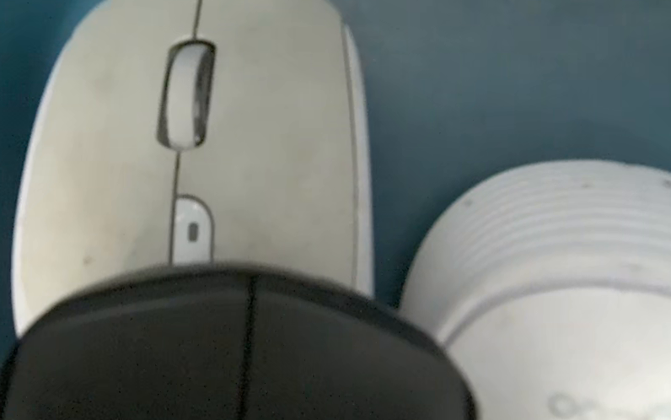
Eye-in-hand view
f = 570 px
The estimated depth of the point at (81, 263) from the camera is 3.2 inches.
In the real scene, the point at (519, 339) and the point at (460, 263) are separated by 0.5 inches, point to point.
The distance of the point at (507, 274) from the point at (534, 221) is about 0.4 inches.
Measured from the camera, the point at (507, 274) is 3.6 inches away.
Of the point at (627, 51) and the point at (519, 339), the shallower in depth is the point at (519, 339).
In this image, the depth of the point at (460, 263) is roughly 3.9 inches.
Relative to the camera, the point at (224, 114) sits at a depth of 3.4 inches.
